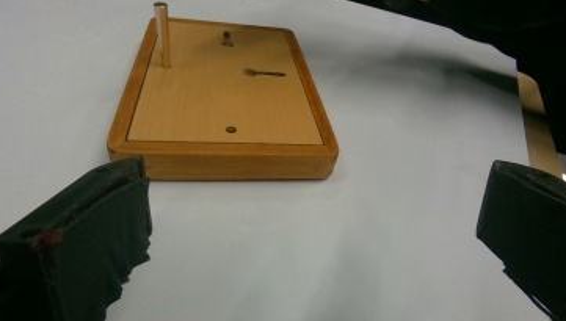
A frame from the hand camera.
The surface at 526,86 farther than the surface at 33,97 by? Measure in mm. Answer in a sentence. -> The depth offset of the surface at 526,86 relative to the surface at 33,97 is 130 mm.
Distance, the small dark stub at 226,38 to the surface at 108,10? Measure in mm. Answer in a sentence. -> Taking depth into account, the small dark stub at 226,38 and the surface at 108,10 are 149 mm apart.
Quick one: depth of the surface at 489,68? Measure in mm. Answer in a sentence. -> From where the picture was taken, the surface at 489,68 is about 360 mm away.
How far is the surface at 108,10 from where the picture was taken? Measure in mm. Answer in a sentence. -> Seen from the camera, the surface at 108,10 lies at a depth of 332 mm.
